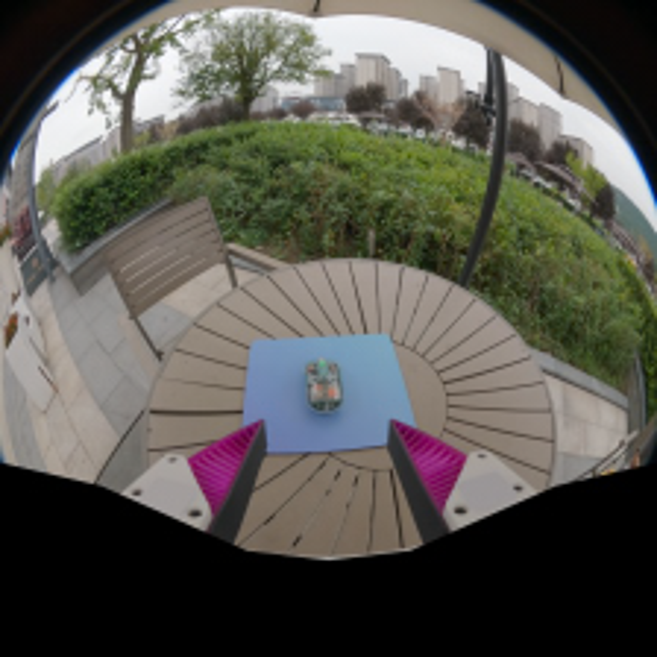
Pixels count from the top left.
1. Estimate the distance between the camera and the surface at <265, 412>. In inches, please.
14.6
2. Is the distance from the camera to the surface at <221, 327> smaller than the distance from the camera to the surface at <189, 262>? Return a boolean.
true
3. Can you see whether the surface at <195, 253> or the surface at <139, 236> is farther from the camera?
surface at <195, 253>
4. Measured from the camera, is the surface at <171, 385> farther than the surface at <183, 467>? Return a boolean.
true
5. Not the pixel distance, the real one: how far is the surface at <221, 327> from the surface at <195, 253> (inches)?
22.1
6. Measure the straight-line distance from the surface at <189, 262> to the surface at <265, 412>. In inches, please.
29.9
